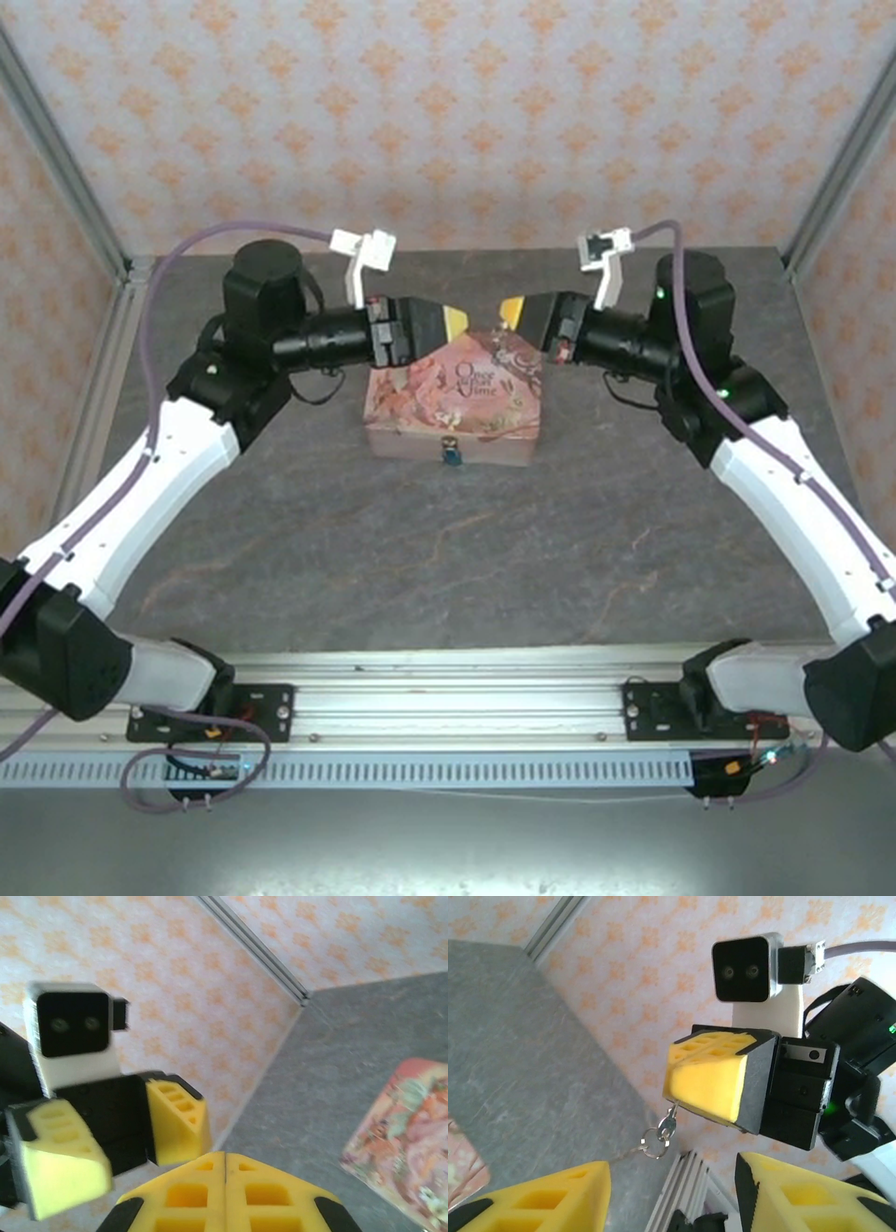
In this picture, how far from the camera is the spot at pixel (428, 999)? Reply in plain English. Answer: Roughly 50.5 centimeters.
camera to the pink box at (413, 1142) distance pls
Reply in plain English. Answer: It's roughly 31.6 centimeters from the lens.
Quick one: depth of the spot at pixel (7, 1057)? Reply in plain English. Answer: Its depth is about 21.3 centimeters.
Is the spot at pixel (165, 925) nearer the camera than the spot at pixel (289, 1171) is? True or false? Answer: false
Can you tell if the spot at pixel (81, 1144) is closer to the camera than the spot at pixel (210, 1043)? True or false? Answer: true
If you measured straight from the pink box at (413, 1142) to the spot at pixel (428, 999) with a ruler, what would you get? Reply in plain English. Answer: Straight line: 32.4 centimeters.
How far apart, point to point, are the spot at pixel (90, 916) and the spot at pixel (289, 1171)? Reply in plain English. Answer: Straight line: 70.1 centimeters.
